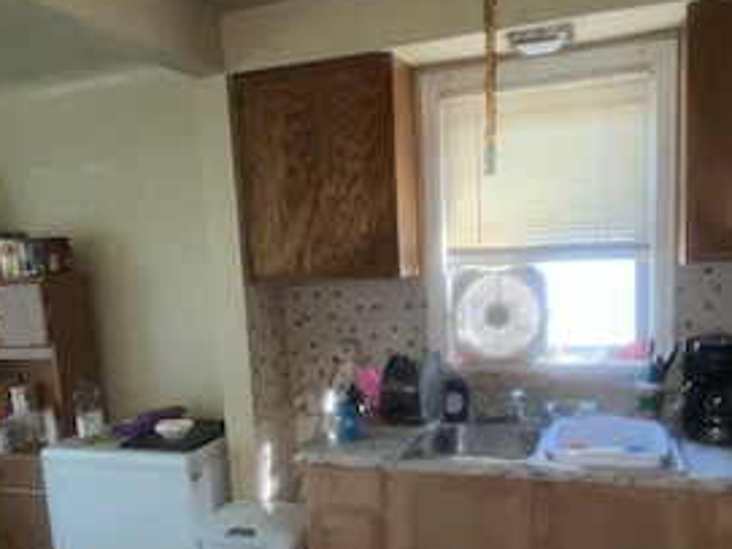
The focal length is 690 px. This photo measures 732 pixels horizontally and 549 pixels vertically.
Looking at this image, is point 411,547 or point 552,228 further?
point 552,228

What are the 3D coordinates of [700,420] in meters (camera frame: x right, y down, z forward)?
(1.02, 0.46, 2.11)

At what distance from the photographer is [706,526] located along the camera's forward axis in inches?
71.2

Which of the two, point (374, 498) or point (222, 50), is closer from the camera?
point (374, 498)

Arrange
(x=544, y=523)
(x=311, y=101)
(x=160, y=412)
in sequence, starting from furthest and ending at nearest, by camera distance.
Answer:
1. (x=160, y=412)
2. (x=311, y=101)
3. (x=544, y=523)

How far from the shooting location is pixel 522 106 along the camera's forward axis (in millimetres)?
2510

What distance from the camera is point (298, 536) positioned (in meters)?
2.28

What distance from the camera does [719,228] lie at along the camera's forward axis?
2021mm

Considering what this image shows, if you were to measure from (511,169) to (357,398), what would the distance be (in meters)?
0.98

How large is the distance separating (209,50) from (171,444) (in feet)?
4.70

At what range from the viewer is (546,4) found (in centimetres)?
215

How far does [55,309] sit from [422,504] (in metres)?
1.84

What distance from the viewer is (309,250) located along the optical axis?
2.43 m

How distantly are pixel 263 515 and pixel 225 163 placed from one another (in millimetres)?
1252

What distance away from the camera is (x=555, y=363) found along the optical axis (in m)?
2.46

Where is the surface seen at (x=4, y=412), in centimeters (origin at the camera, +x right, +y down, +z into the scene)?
(-168, 65, 313)

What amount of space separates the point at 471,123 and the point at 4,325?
2153mm

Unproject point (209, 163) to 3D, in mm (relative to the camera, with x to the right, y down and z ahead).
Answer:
(-563, -374, 2526)

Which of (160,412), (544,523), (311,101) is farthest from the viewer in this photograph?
(160,412)

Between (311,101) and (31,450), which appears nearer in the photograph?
(311,101)

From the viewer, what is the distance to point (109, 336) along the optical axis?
3209 millimetres

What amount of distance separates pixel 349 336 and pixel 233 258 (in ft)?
1.83

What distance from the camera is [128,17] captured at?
2.09 metres
